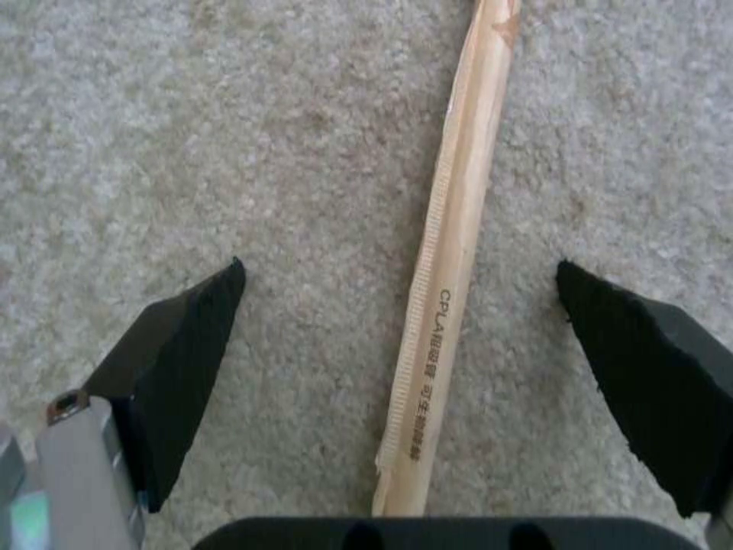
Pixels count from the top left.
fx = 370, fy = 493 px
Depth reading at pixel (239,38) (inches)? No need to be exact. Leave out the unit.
5
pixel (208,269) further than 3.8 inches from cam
Yes.
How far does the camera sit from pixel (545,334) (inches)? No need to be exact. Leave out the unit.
5
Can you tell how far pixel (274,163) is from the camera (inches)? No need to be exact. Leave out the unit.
5
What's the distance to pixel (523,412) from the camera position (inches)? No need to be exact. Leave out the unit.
5
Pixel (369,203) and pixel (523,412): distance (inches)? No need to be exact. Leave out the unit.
3
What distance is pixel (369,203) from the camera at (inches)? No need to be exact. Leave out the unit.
5
